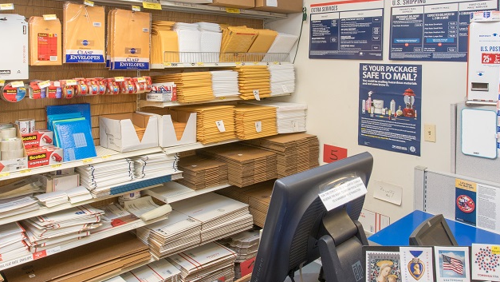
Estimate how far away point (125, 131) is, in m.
2.645
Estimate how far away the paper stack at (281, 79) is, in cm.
343.2
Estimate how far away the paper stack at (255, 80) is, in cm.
318.2
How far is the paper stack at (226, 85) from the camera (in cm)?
302.1
